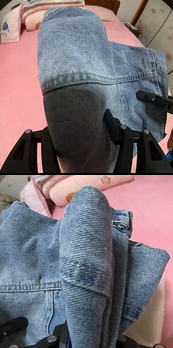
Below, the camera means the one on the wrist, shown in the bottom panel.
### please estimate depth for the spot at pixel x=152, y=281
9.1 centimeters

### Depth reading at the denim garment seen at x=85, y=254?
6.1 centimeters

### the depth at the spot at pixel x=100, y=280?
6.1 centimeters

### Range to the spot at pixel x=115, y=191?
73.2 centimeters

